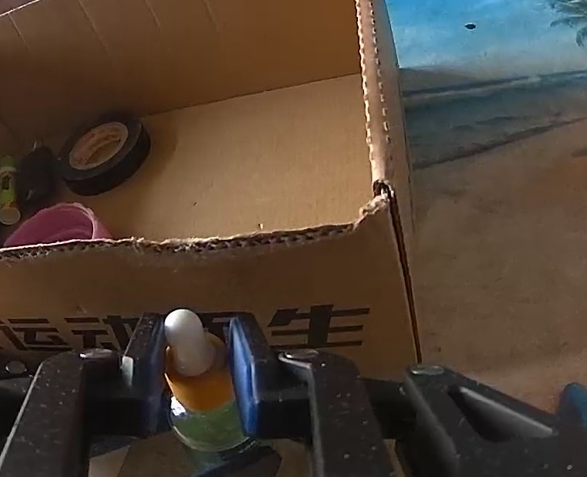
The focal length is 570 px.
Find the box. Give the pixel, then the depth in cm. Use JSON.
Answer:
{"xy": [379, 153], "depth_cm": 15.9}

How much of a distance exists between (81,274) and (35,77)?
0.906ft

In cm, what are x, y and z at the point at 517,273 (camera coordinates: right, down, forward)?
(10.6, 1.8, 25.8)

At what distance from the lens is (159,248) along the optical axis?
6.61 inches

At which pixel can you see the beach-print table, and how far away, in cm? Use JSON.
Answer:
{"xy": [572, 200], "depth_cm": 27.2}

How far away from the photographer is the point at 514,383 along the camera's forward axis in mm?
226

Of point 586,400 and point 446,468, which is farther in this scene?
point 586,400

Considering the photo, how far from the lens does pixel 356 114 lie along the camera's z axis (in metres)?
0.35

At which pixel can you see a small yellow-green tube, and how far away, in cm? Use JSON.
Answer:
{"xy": [9, 188], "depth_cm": 38.9}

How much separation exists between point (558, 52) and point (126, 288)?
0.31 meters

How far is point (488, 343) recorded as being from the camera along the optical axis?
0.24 metres

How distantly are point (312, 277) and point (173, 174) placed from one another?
0.22 metres

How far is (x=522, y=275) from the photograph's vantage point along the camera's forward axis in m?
0.26

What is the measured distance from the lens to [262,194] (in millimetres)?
335

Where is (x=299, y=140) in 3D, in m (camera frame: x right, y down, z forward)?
(0.004, -0.060, 0.352)

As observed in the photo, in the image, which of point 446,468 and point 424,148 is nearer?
point 446,468

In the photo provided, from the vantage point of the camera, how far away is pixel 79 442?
0.07m

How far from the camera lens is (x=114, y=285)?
0.19 metres

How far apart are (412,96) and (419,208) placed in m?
0.09

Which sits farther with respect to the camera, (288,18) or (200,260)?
(288,18)
